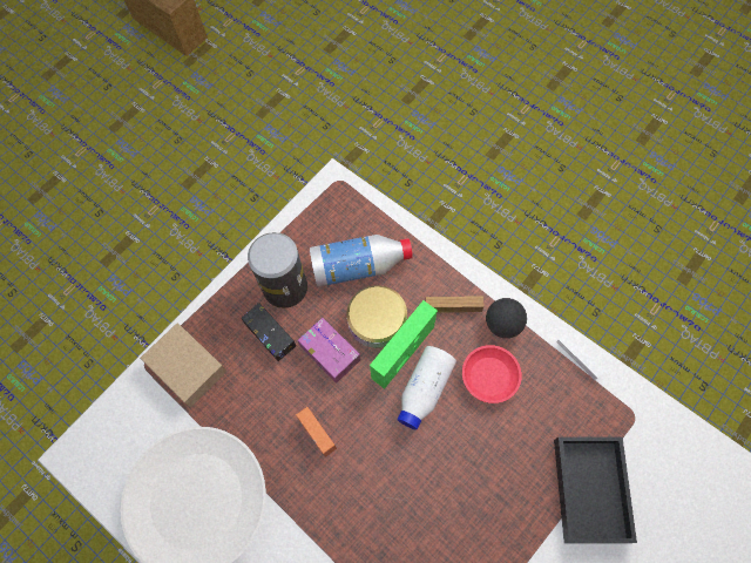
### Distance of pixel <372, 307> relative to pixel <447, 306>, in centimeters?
approx. 11 centimeters

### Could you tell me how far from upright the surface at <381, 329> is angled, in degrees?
approx. 90°

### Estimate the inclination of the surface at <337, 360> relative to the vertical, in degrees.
approx. 90°

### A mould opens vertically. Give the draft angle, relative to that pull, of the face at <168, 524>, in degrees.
approx. 90°

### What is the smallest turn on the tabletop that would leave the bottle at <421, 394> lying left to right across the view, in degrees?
approx. 63°

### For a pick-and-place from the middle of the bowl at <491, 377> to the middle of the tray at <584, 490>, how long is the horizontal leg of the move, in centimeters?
approx. 19 centimeters

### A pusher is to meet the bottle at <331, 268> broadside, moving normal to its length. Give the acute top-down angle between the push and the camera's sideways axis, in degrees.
approx. 81°

